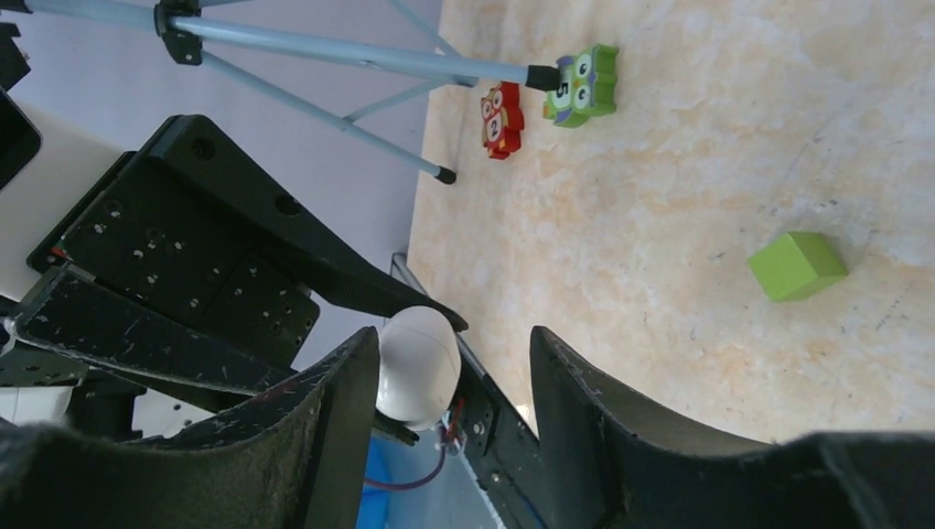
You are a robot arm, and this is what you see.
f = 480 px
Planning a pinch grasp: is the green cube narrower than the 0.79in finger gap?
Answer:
No
